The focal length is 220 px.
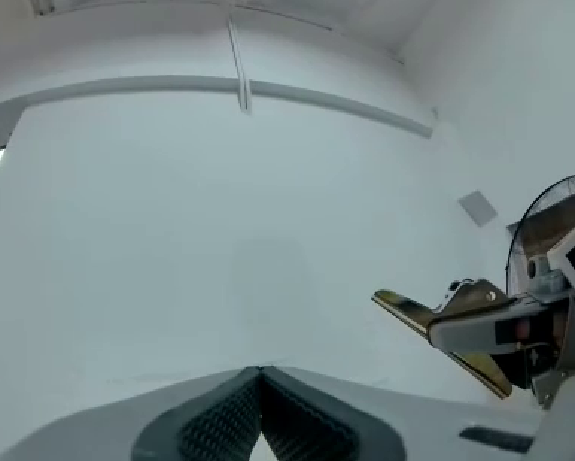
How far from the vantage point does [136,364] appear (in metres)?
0.43

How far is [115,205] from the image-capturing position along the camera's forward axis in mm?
573

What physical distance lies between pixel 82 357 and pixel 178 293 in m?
0.32

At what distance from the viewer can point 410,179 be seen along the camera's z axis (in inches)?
43.52

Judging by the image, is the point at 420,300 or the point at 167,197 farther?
the point at 420,300

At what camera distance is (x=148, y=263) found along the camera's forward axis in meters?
0.55

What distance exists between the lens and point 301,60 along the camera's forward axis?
1.16 metres

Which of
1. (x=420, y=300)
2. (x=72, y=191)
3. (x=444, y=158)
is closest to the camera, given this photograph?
(x=72, y=191)

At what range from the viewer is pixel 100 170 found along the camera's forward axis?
0.60 metres

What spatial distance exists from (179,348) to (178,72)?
1.08 meters

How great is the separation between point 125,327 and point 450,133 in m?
1.92

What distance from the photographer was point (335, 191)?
879 millimetres

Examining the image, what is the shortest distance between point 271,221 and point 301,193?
171mm

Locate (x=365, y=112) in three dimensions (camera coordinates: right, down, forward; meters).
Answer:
(0.442, -0.655, 1.192)

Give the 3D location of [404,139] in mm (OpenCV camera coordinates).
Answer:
(695, -542, 1260)

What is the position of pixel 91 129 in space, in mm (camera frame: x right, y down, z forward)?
(-726, -417, 643)

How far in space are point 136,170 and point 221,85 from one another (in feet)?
1.85

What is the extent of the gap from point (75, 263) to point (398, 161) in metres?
1.42

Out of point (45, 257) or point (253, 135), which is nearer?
point (45, 257)

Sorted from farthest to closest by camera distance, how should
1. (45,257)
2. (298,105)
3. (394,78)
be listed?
(394,78), (298,105), (45,257)

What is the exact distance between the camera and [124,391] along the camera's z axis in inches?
15.31

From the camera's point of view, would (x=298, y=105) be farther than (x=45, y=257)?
Yes

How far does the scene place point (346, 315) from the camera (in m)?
0.68
